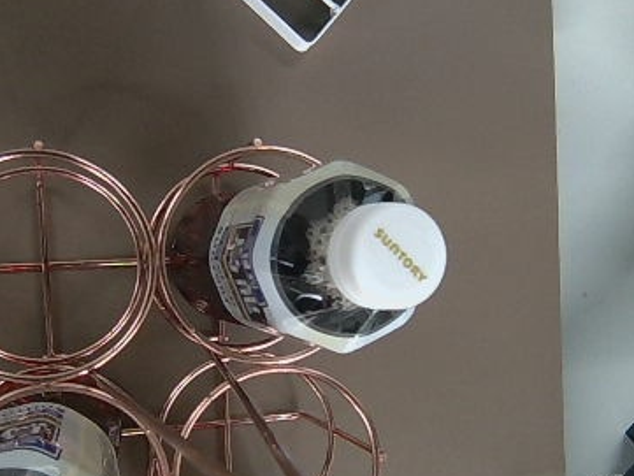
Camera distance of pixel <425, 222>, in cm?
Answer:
22.9 cm
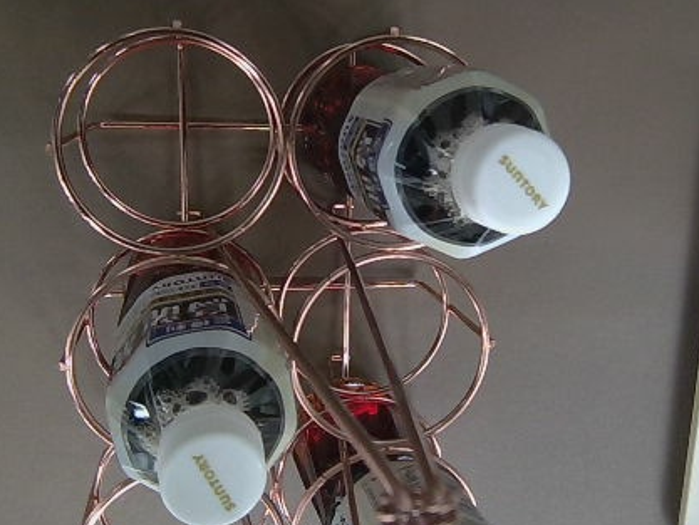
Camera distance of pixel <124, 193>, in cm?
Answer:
41.4 cm
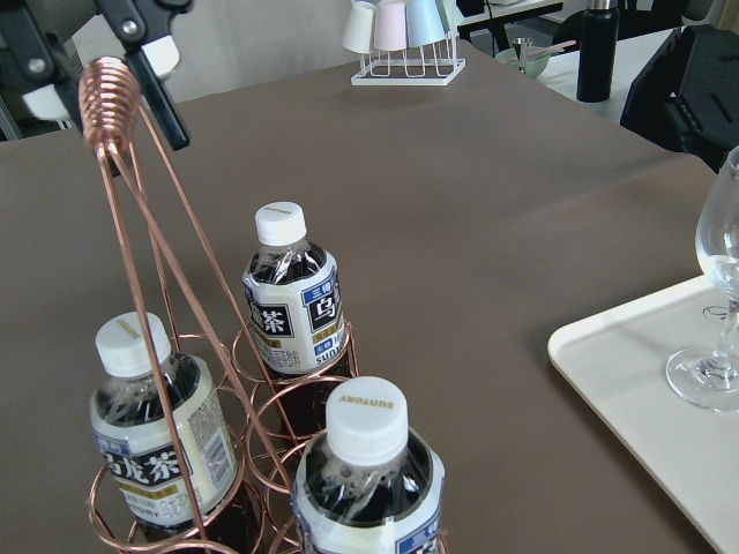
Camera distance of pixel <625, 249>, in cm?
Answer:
59.2 cm
